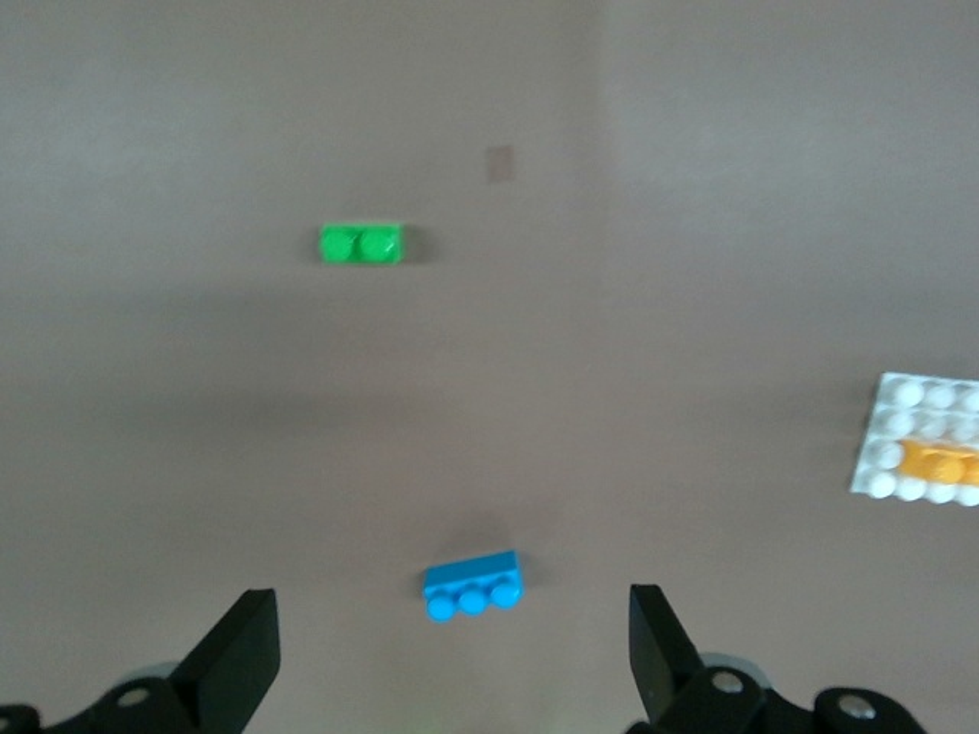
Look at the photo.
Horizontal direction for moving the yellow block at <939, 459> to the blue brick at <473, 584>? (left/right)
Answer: Left
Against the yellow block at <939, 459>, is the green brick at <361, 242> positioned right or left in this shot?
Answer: Left
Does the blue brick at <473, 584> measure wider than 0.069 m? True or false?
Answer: False
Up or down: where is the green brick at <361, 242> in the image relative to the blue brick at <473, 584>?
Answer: Up
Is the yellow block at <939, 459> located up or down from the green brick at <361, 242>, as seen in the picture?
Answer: Down
